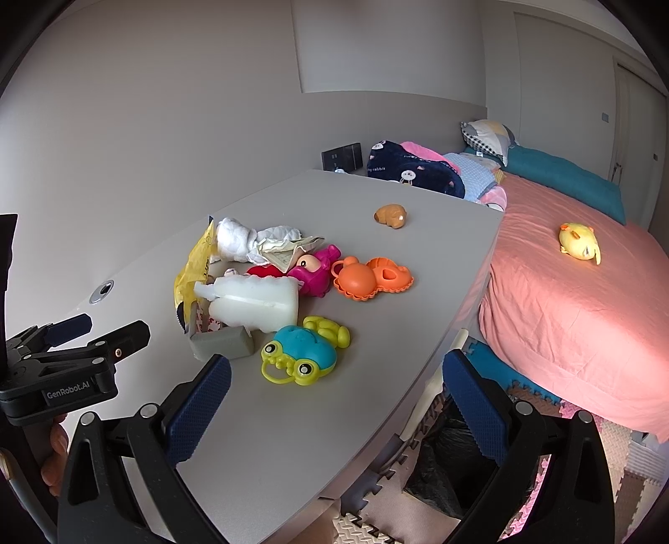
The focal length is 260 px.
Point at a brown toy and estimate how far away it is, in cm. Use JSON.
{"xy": [391, 216], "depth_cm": 34.7}
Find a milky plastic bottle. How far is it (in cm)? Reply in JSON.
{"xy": [255, 301], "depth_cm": 22.1}
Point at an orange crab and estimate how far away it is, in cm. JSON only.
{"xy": [368, 280], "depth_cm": 24.2}
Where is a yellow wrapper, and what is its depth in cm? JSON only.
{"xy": [197, 262], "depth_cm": 26.2}
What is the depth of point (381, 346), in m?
0.21
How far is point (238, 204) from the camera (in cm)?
51.1
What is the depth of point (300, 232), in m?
0.38
